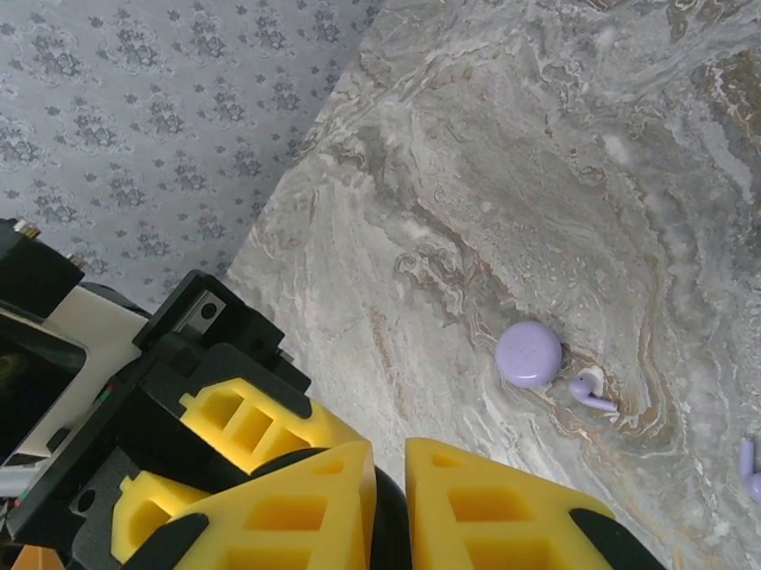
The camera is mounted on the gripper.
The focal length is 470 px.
Question: To move the wireless bluetooth earbuds at (585,390) toward the middle of the image, do I slide it right or left? Return JSON.
Answer: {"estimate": "left"}

Question: One statement says the wireless bluetooth earbuds at (585,390) is right of the image centre; another says it is left. Which should be rejected, the first or the second? Return JSON.
Answer: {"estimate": "the second"}

Question: If this photo were rotated 90 degrees clockwise, would the charging case at (528,354) end up nearer the bottom or top? Return JSON.
Answer: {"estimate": "bottom"}

